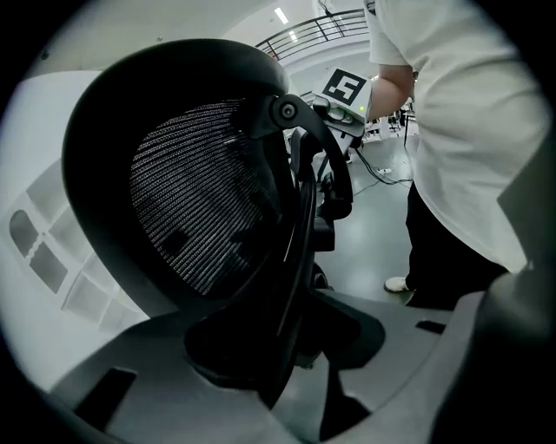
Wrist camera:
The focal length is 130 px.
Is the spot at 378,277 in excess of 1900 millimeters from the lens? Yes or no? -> No
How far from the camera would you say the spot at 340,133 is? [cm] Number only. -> 18.7
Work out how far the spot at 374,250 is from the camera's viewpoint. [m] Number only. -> 1.017
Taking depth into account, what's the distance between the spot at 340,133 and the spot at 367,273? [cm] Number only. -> 110.8
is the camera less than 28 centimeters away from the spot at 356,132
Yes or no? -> Yes
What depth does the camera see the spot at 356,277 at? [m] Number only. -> 0.930
